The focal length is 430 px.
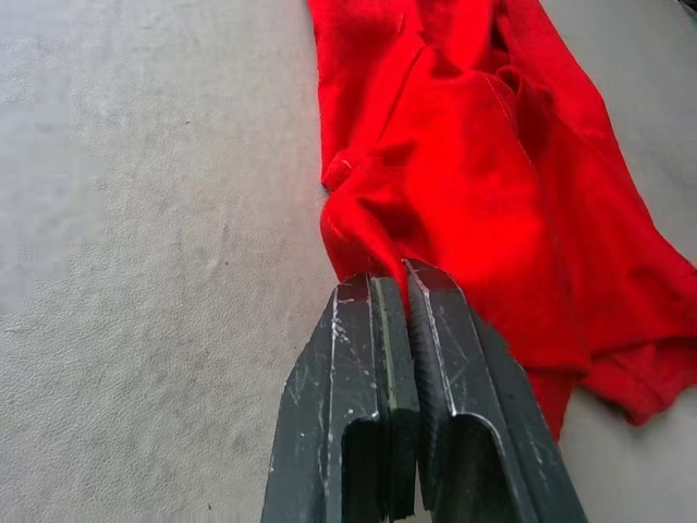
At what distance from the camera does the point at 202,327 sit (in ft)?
0.35

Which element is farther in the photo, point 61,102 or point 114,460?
point 61,102

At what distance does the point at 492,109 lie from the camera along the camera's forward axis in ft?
0.50

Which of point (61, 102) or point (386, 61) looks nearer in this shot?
point (61, 102)

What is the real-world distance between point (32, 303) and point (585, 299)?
0.17 meters

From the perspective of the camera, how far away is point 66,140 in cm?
11.8

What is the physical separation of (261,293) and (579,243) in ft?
0.40

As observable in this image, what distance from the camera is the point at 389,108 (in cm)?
14.8

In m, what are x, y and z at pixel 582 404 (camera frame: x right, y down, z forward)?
(0.083, 0.052, 0.152)

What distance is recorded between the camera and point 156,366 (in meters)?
0.10

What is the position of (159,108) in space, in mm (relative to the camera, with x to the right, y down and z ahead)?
(-61, -48, 136)

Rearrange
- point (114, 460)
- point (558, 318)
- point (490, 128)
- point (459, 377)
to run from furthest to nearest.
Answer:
point (490, 128), point (558, 318), point (114, 460), point (459, 377)

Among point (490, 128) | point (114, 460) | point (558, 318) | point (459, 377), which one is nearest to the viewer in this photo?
point (459, 377)

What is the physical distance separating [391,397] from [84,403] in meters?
0.07

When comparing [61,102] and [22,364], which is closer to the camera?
[22,364]

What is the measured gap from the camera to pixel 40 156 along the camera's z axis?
4.41 inches

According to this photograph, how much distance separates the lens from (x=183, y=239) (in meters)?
0.12

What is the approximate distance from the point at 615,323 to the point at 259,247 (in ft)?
0.42

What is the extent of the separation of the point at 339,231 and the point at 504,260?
0.141ft

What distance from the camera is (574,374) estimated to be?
118 mm

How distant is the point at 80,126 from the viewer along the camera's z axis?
12.1 cm

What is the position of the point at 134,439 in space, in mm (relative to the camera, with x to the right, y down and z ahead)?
(-46, 38, 91)

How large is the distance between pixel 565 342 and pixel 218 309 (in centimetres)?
9.2
